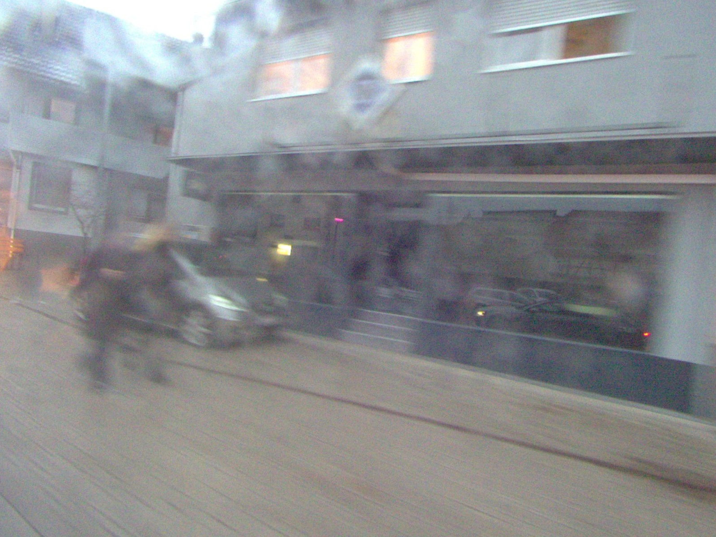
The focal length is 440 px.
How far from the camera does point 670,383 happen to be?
5.71 metres

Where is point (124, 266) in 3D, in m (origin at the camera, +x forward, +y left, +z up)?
(4.43, 2.32, 0.02)

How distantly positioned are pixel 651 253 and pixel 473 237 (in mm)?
4157

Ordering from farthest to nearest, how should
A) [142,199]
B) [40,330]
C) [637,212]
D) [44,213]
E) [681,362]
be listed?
[142,199] > [44,213] > [637,212] > [40,330] > [681,362]

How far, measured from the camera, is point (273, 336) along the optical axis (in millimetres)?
7015

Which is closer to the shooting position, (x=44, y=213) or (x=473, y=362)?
(x=473, y=362)

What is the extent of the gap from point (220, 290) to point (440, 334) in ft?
11.7

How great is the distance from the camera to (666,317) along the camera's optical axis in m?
5.82

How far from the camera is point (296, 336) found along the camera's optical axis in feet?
24.1

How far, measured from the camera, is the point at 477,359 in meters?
6.97

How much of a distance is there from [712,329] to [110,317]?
277 inches

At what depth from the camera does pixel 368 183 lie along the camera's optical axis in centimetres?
816

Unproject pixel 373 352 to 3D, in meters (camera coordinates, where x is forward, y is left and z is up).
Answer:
(7.48, -0.27, -1.38)

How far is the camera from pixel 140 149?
16.8m

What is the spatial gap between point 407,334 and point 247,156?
435cm

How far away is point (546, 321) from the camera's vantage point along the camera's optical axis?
6617 mm

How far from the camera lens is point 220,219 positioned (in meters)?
10.0

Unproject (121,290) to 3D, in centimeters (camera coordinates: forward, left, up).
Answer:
(439, 233, -21)

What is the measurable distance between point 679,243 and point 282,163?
258 inches

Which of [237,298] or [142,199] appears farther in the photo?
[142,199]

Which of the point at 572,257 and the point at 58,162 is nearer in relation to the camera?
the point at 572,257

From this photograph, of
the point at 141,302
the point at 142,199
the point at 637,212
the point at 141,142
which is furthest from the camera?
the point at 142,199

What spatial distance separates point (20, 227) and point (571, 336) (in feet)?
56.6
